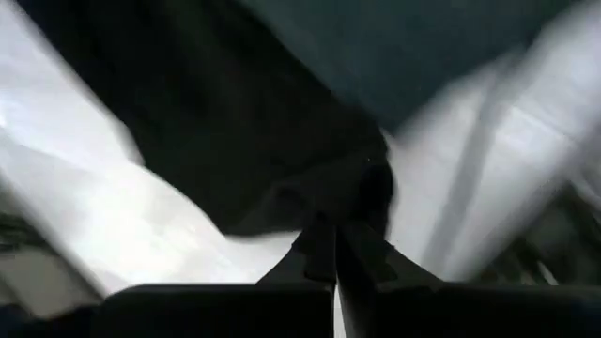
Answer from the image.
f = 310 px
- Distance between pixel x=143, y=311 and pixel x=157, y=115 please
[mm]
= 329
- Distance between pixel x=295, y=186 and pixel x=46, y=144 please
[mm]
= 350
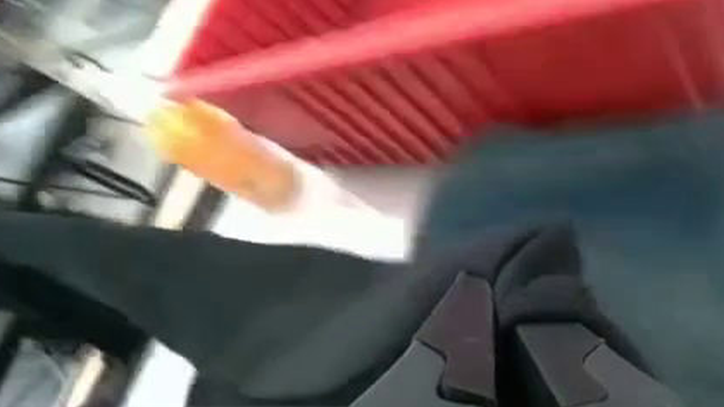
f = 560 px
- Distance between pixel x=649, y=11 and pixel x=586, y=219 please
[mm]
= 161
- Distance between pixel x=530, y=138 and pixel x=700, y=330 please
[mm]
= 183
